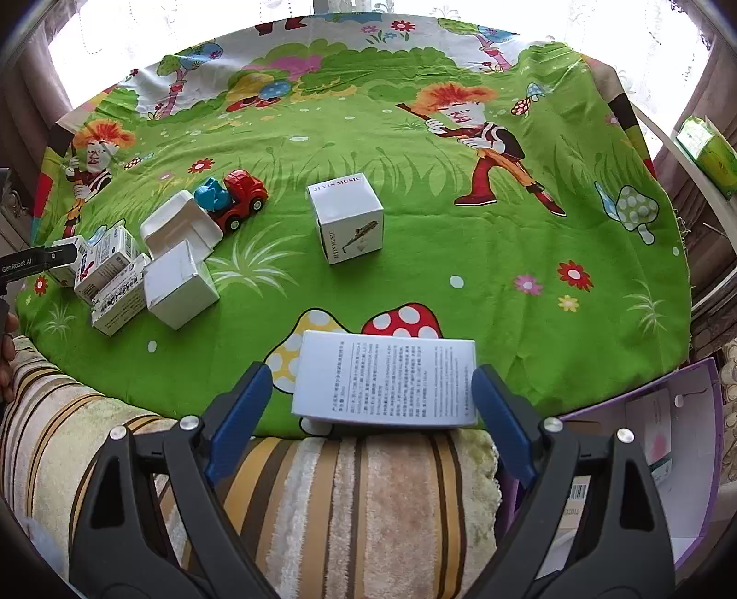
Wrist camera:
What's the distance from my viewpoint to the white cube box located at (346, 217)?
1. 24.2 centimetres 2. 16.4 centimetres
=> 2
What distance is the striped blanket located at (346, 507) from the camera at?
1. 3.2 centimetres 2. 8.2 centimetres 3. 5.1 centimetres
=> 2
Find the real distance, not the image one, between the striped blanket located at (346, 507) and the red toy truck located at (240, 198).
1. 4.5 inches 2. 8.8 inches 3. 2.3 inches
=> 2
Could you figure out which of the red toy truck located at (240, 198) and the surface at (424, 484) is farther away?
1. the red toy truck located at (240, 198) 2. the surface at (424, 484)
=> 1
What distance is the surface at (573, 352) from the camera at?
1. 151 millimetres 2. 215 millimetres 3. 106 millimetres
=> 1
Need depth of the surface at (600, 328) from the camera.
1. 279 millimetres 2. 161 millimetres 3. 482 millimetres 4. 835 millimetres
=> 2
